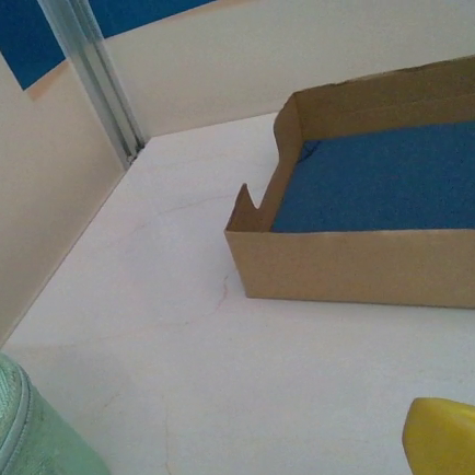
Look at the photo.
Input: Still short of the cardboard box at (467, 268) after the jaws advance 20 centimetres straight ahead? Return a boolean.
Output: False
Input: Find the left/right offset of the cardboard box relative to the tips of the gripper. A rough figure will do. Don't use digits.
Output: Right: fourteen centimetres.
